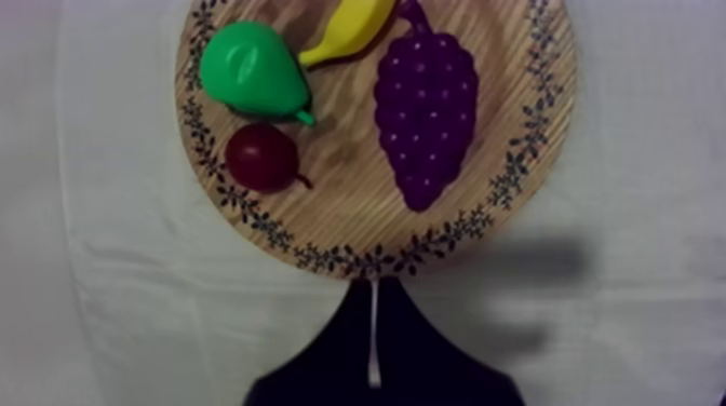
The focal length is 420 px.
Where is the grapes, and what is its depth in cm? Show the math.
Location: (425, 107)
Endpoints: (377, 103), (475, 109)
Apparent size = √((475 − 377)² + (109 − 103)²) = 98 px
Real size ≈ 6.2 cm
Distance from the camera = focal length × real size ÷ apparent size = 420 × 6.2 ÷ 98 = 26.6 cm
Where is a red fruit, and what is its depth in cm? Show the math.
Location: (261, 157)
Endpoints: (238, 183), (285, 135)
Apparent size = √((285 − 238)² + (183 − 135)²) = 67 px
Real size ≈ 5.0 cm
Distance from the camera = focal length × real size ÷ apparent size = 420 × 5.0 ÷ 67 = 31.3 cm
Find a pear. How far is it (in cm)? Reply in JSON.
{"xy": [255, 71], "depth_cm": 26.9}
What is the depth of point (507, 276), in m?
0.299
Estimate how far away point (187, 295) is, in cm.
38.6
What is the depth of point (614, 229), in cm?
27.0
